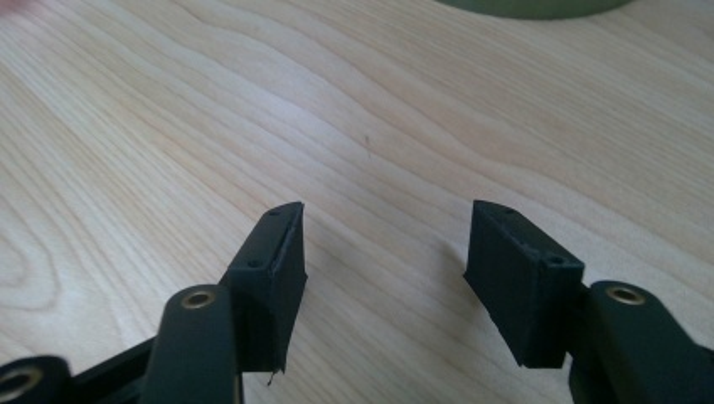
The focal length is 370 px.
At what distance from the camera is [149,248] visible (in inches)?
4.50

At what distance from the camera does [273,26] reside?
0.518ft

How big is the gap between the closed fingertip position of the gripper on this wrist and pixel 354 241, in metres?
0.01

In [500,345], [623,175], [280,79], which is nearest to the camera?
[500,345]

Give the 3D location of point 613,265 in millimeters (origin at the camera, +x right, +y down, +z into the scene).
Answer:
(79, 19, 111)

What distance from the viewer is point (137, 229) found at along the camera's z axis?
11.7 centimetres

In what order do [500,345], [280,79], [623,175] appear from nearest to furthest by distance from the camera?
[500,345], [623,175], [280,79]

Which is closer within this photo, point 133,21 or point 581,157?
point 581,157

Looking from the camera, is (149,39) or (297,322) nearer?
(297,322)

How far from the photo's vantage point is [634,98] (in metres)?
0.14

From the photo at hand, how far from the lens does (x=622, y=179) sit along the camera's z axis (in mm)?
123

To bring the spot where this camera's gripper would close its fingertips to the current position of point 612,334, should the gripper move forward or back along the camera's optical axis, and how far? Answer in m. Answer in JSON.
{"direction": "back", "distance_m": 0.057}

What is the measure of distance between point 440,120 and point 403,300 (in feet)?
0.22

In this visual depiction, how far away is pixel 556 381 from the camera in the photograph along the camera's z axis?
9.7cm

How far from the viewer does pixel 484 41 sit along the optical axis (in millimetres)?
152

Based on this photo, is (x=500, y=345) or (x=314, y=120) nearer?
(x=500, y=345)

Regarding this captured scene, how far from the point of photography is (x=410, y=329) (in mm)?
103

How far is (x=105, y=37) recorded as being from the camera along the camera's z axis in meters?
0.16

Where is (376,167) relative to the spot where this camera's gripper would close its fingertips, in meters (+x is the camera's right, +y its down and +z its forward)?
(-0.002, -0.018, 0.014)

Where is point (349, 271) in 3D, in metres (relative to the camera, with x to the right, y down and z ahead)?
(-0.002, 0.021, 0.111)

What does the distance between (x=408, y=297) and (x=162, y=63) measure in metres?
0.13

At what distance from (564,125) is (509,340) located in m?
0.09

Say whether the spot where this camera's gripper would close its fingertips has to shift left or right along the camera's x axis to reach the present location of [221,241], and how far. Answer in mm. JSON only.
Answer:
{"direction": "left", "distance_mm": 51}

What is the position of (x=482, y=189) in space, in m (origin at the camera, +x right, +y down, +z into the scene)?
(0.042, -0.004, 0.122)

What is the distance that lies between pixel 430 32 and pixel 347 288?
113mm

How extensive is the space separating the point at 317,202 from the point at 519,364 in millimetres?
73

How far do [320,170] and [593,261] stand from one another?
3.57 inches
